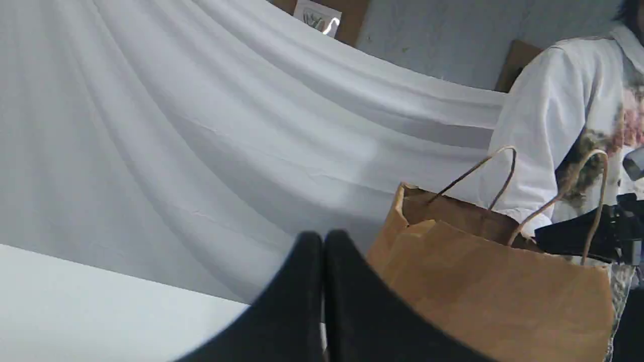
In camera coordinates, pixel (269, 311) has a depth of 0.077 metres.
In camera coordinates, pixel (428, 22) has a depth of 3.644 metres.
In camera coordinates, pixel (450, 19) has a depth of 3.651 metres.
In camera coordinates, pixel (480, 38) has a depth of 3.683 metres.
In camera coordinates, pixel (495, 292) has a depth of 0.389 metres.
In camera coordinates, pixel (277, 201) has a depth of 1.293 metres.
